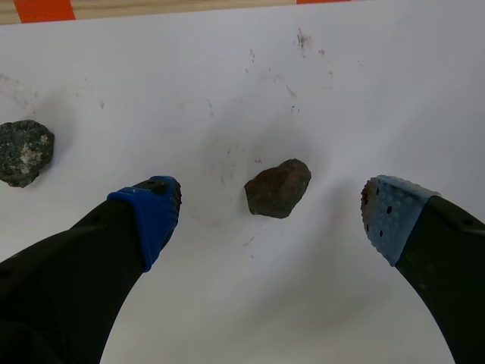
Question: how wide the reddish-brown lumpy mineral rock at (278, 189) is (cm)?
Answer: approx. 2.9 centimeters

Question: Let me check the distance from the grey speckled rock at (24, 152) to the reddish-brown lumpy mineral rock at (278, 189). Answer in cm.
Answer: approx. 9.7 centimeters

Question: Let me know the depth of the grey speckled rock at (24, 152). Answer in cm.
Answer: approx. 11.0 centimeters

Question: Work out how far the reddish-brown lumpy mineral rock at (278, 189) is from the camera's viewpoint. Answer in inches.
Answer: approx. 4.6 inches

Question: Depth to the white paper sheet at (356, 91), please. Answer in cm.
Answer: approx. 12.0 centimeters

